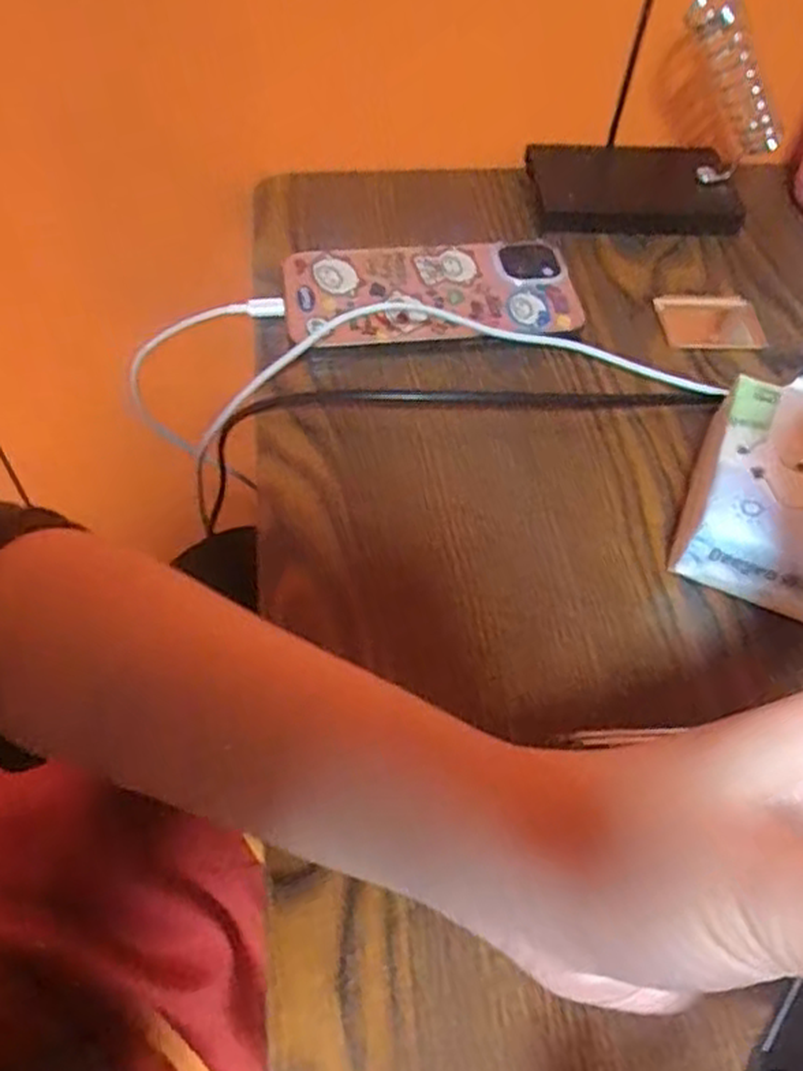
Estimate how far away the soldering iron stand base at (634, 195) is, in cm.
42.6
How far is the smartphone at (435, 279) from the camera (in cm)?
37.3
